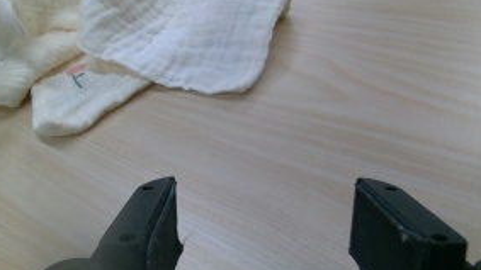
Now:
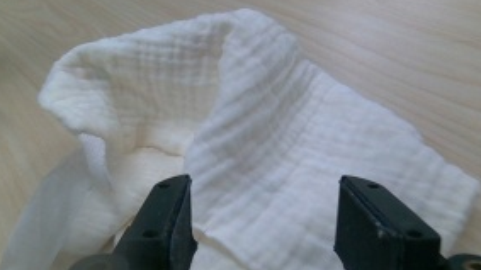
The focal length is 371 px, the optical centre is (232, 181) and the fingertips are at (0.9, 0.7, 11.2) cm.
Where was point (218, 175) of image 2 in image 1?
[107, 18]
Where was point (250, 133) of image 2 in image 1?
out of view
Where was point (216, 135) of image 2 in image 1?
out of view
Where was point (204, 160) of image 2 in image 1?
[94, 7]
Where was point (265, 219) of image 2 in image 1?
[150, 48]
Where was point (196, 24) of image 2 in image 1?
out of view
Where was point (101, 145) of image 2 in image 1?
[8, 3]
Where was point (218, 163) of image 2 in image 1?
[105, 9]
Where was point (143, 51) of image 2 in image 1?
out of view
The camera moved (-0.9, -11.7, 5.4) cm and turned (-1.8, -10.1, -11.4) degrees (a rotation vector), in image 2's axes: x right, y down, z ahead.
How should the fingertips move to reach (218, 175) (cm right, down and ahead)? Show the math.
Match in image 1: (107, 18)
Lens distortion: small
Corrected for the turn = (107, 18) rotated by (1.8, 10.1, 11.4) degrees = (209, -5)
Disparity in y = -5 - 175 = -180 px
Pixels from centre = -5 - 181 = -186 px
Depth = (focal length * move down - pixels from centre * move ahead) / disparity = (371 * (-11.7) - (-186) * 5.4) / (-180) = (-4340.7 - (-1004.4)) / (-180) = -3336.3 / (-180) = 18.5 cm
Right of the camera = (x - centre x) * depth / focal length = (218 - 232) * 18.5 / 371 = -0.7 cm
Down from the camera = (y - centre y) * depth / focal length = (175 - 181) * 18.5 / 371 = -0.3 cm
Offset = (right, down, depth) - fingertips = (-0.7, -0.3, 18.5) - (0.9, 0.7, 11.2) = (-1.6, -1.0, 7.3) cm
Would closing now pinch that exact spot? no
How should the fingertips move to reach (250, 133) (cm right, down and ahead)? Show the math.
Match in image 1: out of view, so can't triangulate
Depth by eye ~ 20.0 cm
Right of the camera = (x - centre x) * depth / focal length = (250 - 232) * 20.0 / 371 = 1.0 cm
Down from the camera = (y - centre y) * depth / focal length = (133 - 181) * 20.0 / 371 = -2.6 cm
Offset = (right, down, depth) - fingertips = (1.0, -2.6, 20.0) - (0.9, 0.7, 11.2) = (0.1, -3.3, 8.8) cm
Would closing now pinch that exact spot? no
